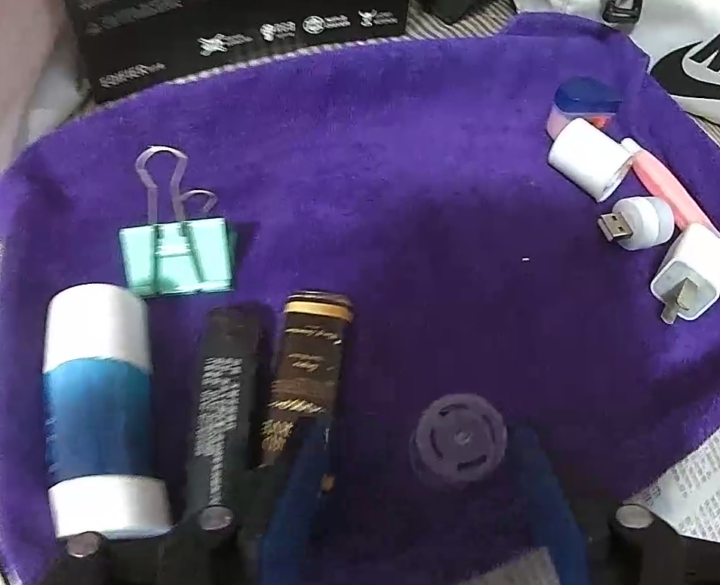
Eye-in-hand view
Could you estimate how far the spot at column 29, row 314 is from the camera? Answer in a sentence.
The depth is 13.7 cm.
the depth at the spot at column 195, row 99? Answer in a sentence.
That's 18.7 cm.
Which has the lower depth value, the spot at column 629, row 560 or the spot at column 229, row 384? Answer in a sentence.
It's the spot at column 629, row 560.
